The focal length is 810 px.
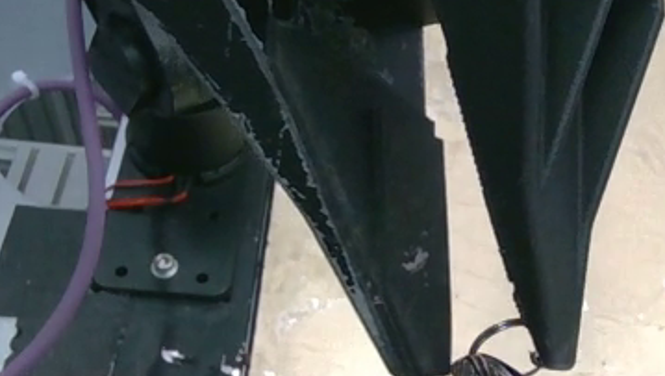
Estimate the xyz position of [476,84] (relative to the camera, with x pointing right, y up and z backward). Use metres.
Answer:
(0.022, 0.015, -0.120)

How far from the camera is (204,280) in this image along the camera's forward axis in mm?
446

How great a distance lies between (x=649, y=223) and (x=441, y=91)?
0.542 ft

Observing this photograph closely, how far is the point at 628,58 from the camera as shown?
155 millimetres

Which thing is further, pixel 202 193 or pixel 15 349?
pixel 202 193

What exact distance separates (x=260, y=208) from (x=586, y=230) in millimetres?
337

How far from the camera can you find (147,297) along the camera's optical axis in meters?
0.442

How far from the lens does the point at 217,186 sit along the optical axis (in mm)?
479

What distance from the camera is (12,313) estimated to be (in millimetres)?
431

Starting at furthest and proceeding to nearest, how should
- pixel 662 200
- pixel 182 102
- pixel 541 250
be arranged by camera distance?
pixel 662 200
pixel 182 102
pixel 541 250

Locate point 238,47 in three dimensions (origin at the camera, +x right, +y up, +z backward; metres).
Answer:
(-0.014, 0.022, -0.132)

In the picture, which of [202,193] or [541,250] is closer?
[541,250]

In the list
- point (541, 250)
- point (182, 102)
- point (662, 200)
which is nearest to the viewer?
point (541, 250)

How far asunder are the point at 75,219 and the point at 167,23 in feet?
1.150

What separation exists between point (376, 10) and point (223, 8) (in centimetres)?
3.7

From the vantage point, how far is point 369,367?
429mm

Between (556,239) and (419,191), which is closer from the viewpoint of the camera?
(556,239)

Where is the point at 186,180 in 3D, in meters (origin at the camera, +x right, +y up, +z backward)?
(-0.078, 0.003, -0.474)

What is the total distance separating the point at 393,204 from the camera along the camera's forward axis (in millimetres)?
153

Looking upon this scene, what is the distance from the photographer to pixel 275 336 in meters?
0.438

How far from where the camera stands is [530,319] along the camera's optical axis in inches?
5.45

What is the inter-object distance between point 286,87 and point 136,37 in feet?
0.872
